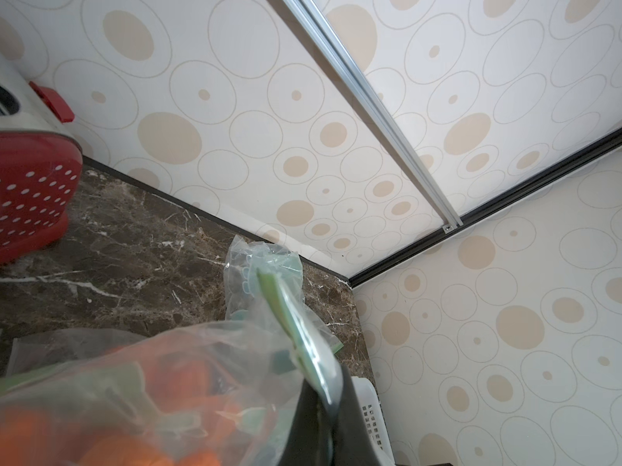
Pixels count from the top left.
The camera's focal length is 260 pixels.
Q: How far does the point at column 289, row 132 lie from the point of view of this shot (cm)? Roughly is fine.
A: I'd estimate 54 cm.
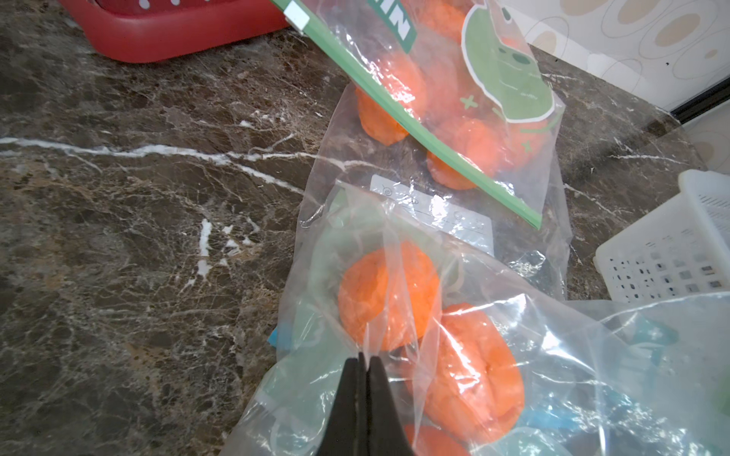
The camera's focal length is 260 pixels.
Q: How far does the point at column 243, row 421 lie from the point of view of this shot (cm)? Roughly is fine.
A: I'd estimate 15 cm.
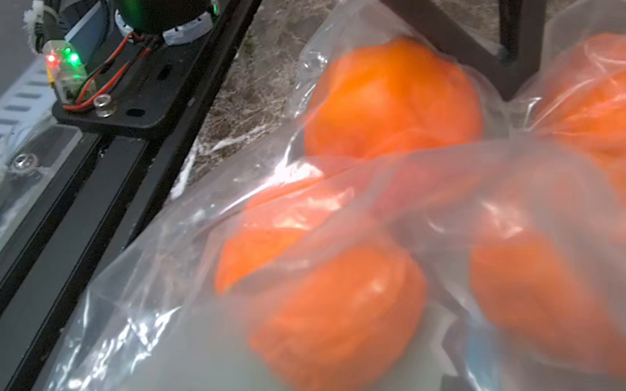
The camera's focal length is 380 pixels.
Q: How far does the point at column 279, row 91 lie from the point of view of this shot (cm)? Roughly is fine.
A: I'd estimate 24 cm.
